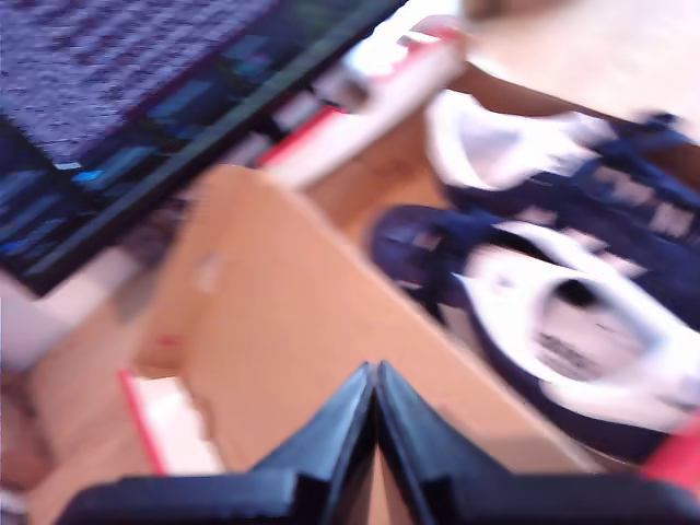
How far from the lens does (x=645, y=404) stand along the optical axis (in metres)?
0.226

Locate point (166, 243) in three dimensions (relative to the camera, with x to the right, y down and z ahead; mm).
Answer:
(-234, -36, 594)

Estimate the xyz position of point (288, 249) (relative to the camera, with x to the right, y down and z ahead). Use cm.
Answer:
(-5.3, -1.7, 35.5)

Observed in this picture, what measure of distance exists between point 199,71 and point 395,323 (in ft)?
0.933

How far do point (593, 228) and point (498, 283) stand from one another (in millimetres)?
75

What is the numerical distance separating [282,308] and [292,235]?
2.09 inches

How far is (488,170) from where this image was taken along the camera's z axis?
1.265 ft

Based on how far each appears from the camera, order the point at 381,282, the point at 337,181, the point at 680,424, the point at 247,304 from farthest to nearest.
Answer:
the point at 337,181
the point at 247,304
the point at 381,282
the point at 680,424

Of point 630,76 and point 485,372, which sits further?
point 630,76

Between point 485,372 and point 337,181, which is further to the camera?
point 337,181

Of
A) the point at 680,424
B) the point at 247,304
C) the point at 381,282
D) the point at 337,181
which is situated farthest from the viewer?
the point at 337,181

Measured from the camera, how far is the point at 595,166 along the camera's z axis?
1.094ft

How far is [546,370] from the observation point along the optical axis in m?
0.258

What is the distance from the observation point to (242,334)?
1.256 ft

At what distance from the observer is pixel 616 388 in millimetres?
237

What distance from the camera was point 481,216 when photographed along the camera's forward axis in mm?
327

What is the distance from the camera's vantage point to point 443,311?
12.51 inches

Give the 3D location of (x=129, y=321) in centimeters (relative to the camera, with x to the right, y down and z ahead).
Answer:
(-25.8, 5.3, 55.0)

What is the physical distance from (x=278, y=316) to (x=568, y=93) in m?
0.356

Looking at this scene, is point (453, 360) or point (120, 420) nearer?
point (453, 360)

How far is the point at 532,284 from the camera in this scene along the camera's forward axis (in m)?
0.282

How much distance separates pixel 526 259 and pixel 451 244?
0.164 ft

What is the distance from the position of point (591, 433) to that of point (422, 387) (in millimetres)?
83
